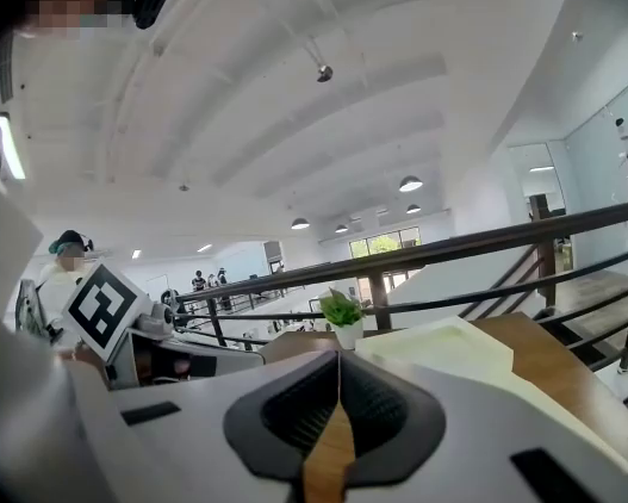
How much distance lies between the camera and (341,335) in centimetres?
53.8

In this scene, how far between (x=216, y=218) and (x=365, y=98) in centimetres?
444.8

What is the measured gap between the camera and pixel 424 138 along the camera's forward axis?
341.2cm

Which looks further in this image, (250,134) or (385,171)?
(385,171)

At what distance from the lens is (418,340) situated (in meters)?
0.400

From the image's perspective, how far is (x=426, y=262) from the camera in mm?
590

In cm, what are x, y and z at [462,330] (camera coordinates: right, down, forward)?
(38.7, 20.6, 35.2)

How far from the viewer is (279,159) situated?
3.929 m

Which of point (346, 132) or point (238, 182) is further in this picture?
point (238, 182)

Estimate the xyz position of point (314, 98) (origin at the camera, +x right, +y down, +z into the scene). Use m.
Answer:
(-0.069, -2.594, 2.580)

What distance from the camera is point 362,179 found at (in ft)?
16.142

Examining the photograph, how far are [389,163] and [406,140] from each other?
2.779ft

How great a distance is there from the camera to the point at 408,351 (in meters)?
0.406

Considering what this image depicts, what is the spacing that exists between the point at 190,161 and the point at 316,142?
2691 mm

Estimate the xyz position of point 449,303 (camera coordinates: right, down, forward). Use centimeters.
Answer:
(51.8, 19.6, 55.9)

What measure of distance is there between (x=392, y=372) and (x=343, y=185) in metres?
5.527

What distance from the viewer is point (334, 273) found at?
77.6 centimetres

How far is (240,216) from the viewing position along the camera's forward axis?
508.1 cm

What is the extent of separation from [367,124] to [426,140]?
1.572 metres

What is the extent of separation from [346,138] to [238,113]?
2.173 meters

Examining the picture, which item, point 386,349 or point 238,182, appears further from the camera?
point 238,182

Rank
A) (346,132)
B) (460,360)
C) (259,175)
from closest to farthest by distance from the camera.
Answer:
(460,360)
(346,132)
(259,175)

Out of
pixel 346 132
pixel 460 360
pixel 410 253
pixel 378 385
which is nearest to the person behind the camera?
pixel 378 385
